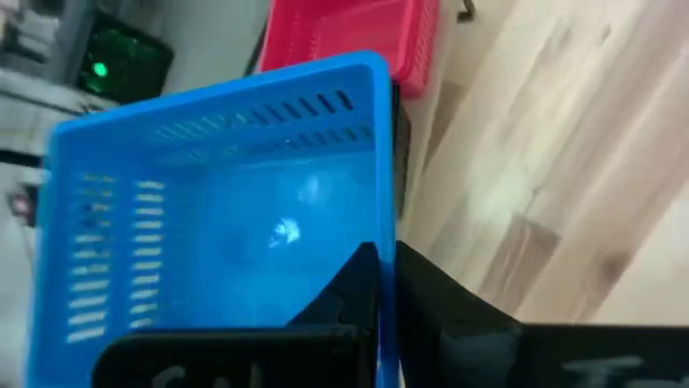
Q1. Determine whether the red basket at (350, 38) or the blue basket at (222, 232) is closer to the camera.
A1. the blue basket

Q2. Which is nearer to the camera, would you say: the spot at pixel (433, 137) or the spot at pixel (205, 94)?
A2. the spot at pixel (205, 94)

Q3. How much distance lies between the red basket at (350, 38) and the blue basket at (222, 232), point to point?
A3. about 252 millimeters

